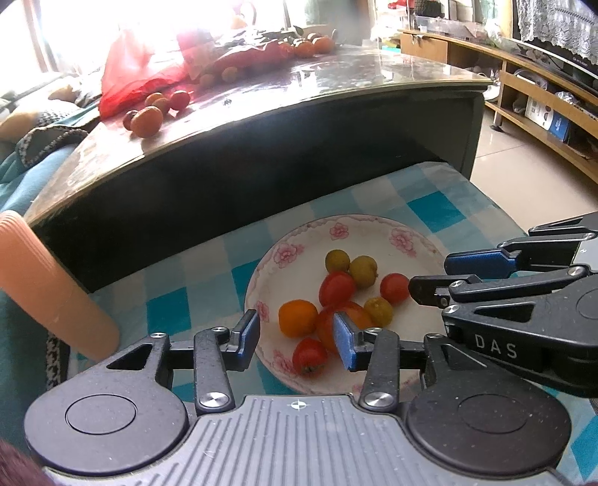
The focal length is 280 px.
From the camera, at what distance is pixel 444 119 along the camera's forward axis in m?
0.31

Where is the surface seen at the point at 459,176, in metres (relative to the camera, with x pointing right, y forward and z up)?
(0.230, 0.343, 0.110)

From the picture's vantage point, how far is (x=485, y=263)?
146mm

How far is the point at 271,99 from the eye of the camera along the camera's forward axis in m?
0.25

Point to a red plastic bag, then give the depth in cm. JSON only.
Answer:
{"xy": [138, 75], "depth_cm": 47.2}

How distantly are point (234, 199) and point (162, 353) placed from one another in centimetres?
24.1

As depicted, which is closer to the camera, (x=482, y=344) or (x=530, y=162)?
(x=482, y=344)

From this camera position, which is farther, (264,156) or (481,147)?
(481,147)

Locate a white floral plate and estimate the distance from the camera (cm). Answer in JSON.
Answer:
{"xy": [299, 239], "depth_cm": 28.3}

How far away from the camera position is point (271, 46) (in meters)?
0.36

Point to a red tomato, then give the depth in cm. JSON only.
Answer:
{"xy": [394, 287], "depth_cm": 23.0}

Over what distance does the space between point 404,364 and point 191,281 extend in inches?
10.35

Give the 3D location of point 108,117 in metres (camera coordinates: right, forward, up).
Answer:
(-0.453, 0.496, 0.323)

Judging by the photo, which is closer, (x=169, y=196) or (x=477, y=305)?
(x=477, y=305)

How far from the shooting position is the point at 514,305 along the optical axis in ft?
0.27

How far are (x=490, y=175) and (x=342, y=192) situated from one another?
79.7 cm

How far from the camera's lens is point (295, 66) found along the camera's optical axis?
0.39 m

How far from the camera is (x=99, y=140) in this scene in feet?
1.11

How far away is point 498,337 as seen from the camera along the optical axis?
79mm

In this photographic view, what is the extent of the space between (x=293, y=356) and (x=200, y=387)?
0.14 meters

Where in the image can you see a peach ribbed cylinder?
[49,284]
